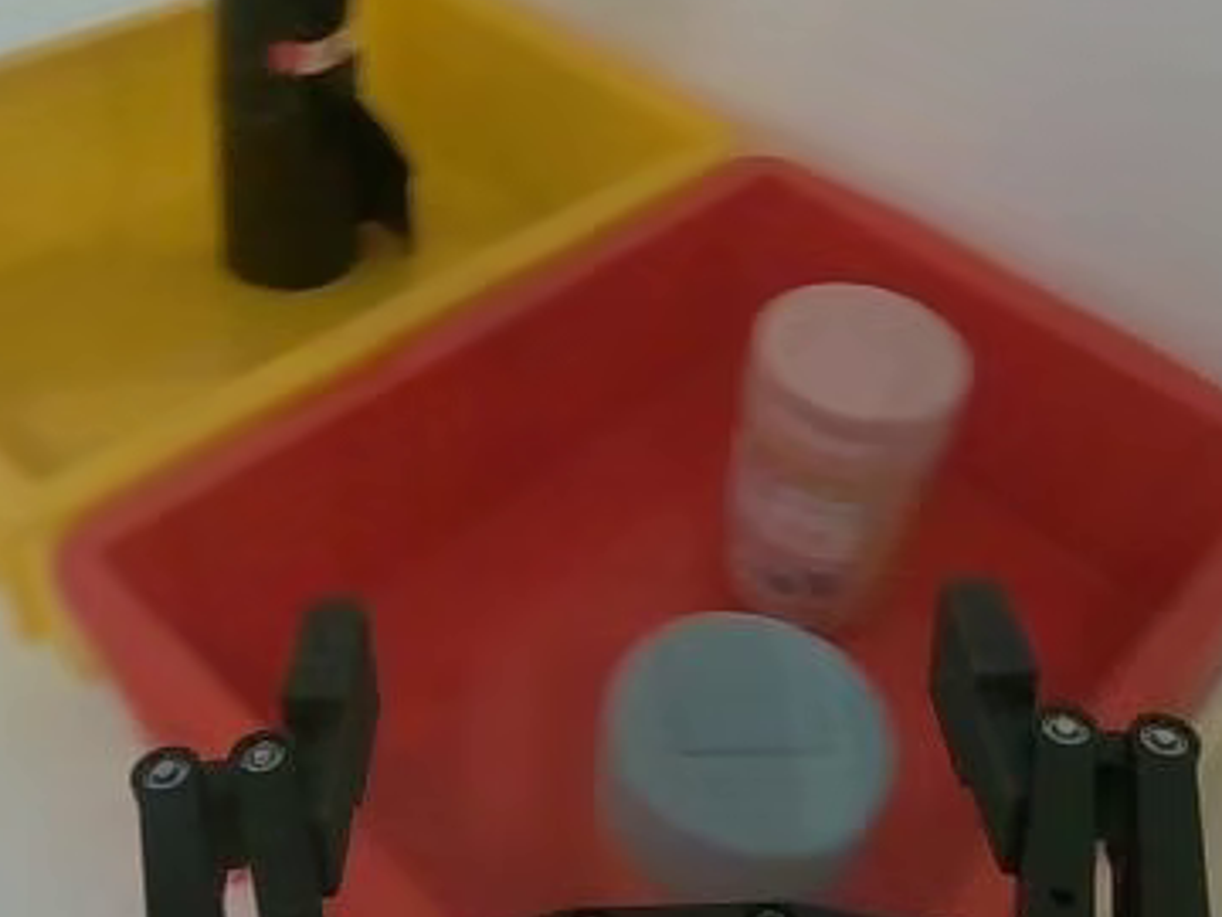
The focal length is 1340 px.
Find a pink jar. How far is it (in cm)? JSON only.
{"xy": [860, 375], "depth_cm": 31.0}
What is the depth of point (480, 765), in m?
0.316
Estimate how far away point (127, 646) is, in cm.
25.3
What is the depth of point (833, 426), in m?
0.304
